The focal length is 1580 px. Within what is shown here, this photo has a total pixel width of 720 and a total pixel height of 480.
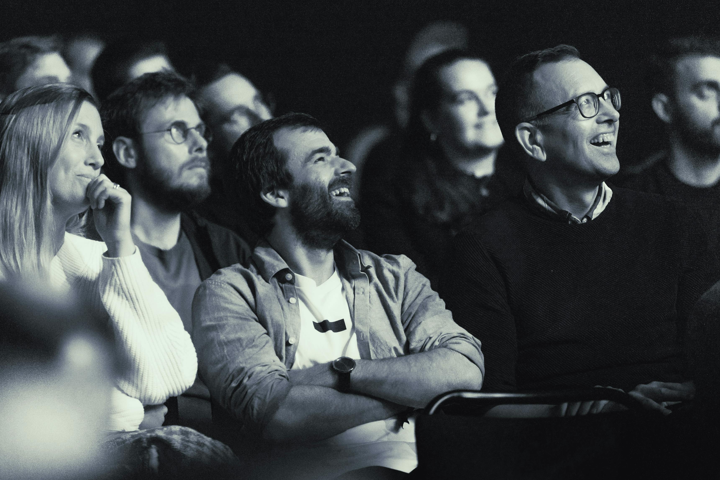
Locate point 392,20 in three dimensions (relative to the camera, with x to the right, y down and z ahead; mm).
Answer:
(115, -781, 5599)

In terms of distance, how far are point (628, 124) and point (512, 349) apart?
1065mm

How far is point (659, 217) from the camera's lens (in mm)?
5362

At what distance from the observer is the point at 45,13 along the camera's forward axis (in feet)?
17.6

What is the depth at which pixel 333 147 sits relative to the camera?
526 centimetres

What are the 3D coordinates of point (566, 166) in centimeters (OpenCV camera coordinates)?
(69, -25, 530)

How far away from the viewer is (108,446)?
15.2 feet

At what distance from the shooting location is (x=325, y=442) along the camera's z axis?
4.54m

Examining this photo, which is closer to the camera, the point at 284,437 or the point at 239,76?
the point at 284,437

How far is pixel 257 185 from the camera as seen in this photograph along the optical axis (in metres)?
5.16

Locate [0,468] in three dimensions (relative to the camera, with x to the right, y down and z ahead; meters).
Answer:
(-1.06, 0.67, 4.66)

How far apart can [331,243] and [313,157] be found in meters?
0.30

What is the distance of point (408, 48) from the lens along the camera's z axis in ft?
18.4

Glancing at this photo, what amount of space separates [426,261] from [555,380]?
680 millimetres

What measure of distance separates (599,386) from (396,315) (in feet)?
2.39

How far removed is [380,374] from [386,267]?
0.70 meters

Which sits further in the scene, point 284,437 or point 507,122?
point 507,122

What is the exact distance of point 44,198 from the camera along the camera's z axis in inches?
190

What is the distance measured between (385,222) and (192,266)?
0.72 m

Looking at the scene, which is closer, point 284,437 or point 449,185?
point 284,437

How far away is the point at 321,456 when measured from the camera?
178 inches
